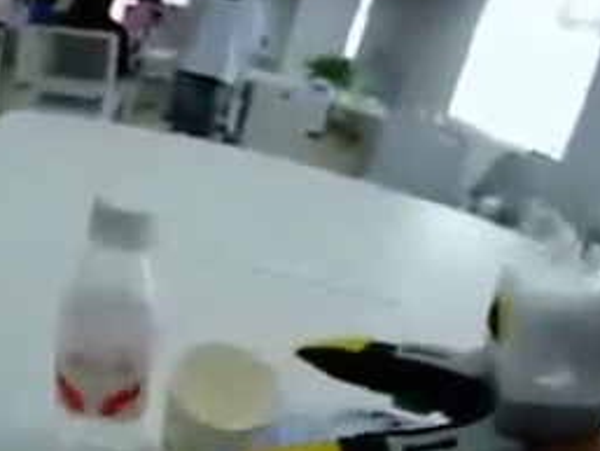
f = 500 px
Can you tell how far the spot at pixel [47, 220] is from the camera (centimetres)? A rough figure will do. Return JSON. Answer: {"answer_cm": 55}
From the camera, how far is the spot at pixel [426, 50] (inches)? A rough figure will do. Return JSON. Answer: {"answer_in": 197}
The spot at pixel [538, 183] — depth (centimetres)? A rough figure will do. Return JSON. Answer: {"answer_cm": 234}
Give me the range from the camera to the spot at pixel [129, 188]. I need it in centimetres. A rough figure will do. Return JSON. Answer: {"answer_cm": 71}
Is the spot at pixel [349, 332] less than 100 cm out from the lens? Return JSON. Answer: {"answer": true}
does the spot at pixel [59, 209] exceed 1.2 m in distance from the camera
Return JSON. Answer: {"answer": false}
